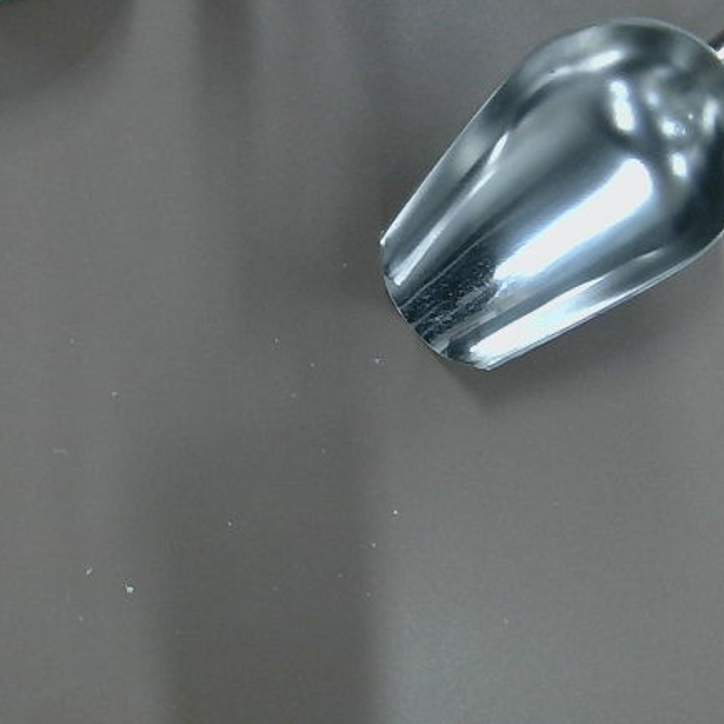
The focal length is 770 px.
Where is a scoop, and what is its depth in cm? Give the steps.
Location: (603, 169)
Opposite edges: (592, 27), (707, 247)
Size in pixels = √((707 - 592)² + (247 - 27)²) = 248 px
Actual size ≈ 9.4 cm
Depth = focal length · actual size / size in pixels = 770 · 9.4 / 248 = 29.2 cm
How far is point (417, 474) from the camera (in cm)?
32.2
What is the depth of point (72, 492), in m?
0.335
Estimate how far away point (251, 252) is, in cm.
33.7
